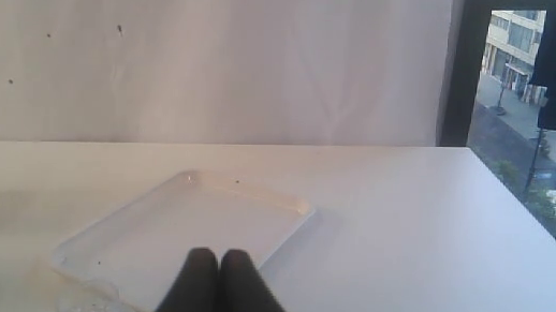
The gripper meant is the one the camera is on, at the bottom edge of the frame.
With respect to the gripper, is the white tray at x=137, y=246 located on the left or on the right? left
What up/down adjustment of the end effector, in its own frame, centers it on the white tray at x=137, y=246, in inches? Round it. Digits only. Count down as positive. 7
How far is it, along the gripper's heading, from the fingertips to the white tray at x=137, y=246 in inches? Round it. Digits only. 14
